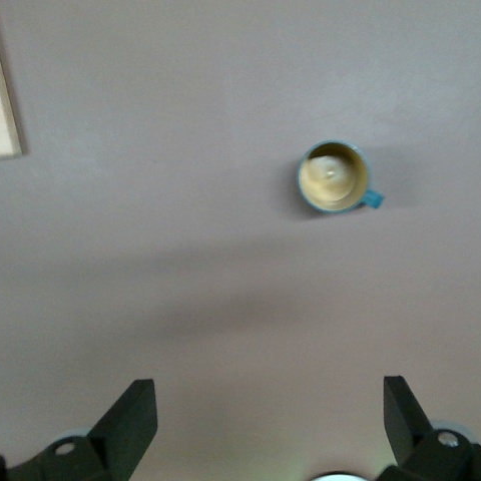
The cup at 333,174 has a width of 0.09 m.
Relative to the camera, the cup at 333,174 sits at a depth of 0.53 m.
